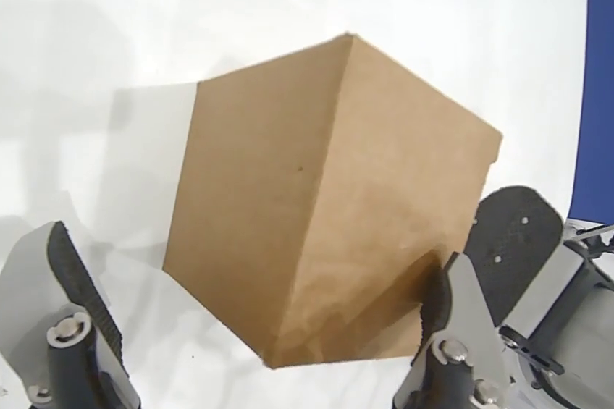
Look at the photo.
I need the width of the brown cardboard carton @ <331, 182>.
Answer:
roughly 104 mm
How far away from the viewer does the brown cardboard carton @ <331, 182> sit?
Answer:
roughly 85 mm
